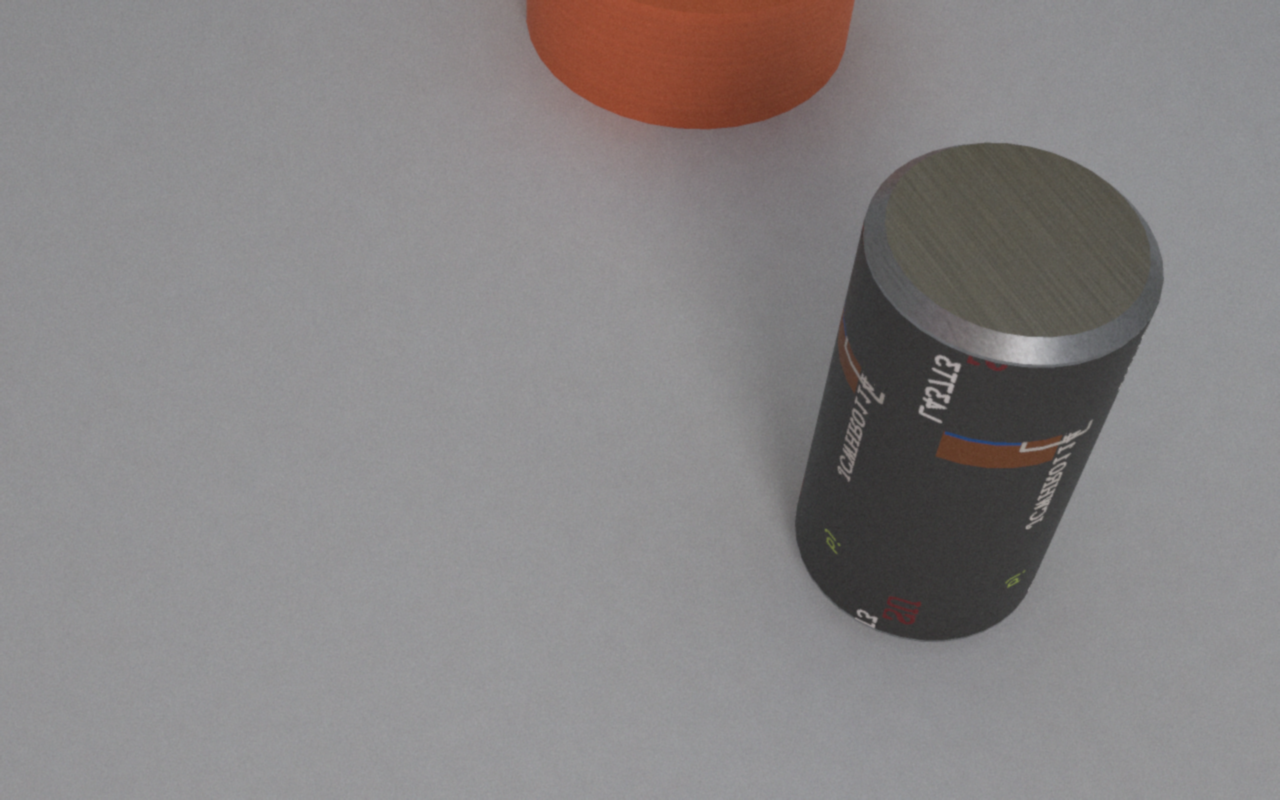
Q1. Please determine whether the spot at pixel <305, 324> is closer to the camera than the can at <969, 383>. Write 1 for yes and 0 for no.
A1. 0

Q2. Checking: how far is the spot at pixel <796, 778> from my camera right now? Give it in cm.
A2. 42 cm.

Q3. What's the depth of the spot at pixel <877, 387> in this frame? Give it in cm.
A3. 39 cm.

